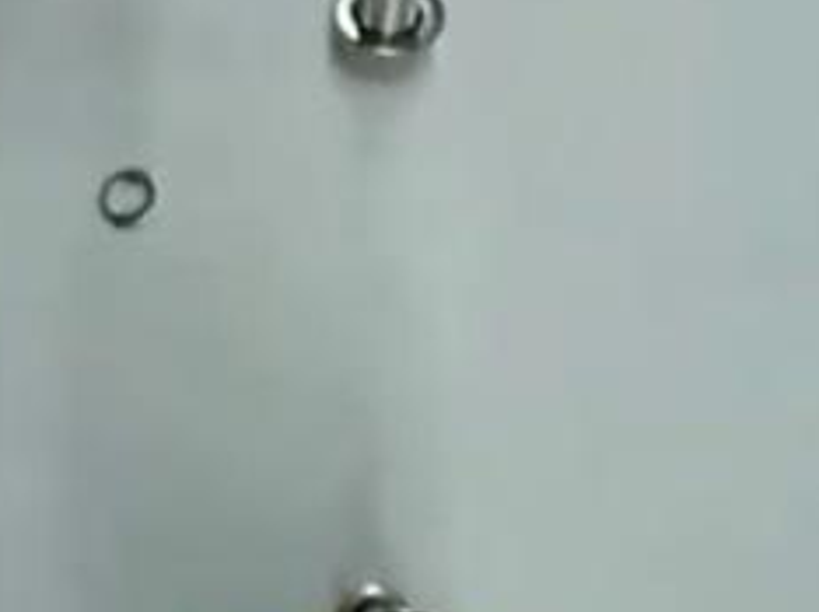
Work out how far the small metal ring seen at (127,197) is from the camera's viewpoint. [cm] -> approximately 21.4 centimetres
